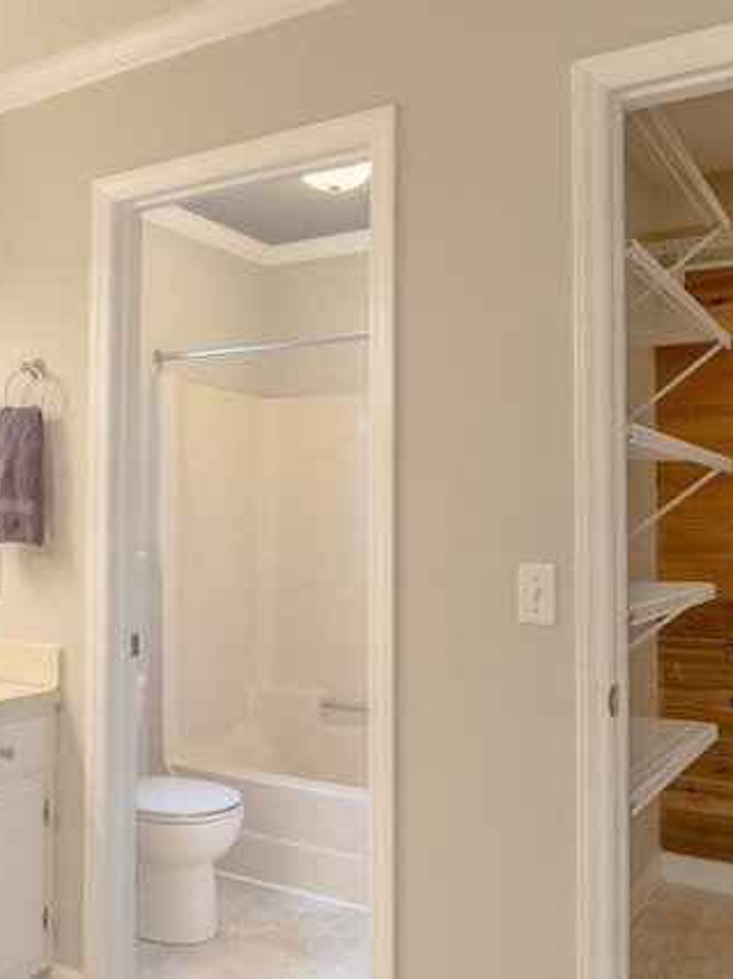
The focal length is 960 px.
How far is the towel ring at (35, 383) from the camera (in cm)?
270.2
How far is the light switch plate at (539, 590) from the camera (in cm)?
188.1
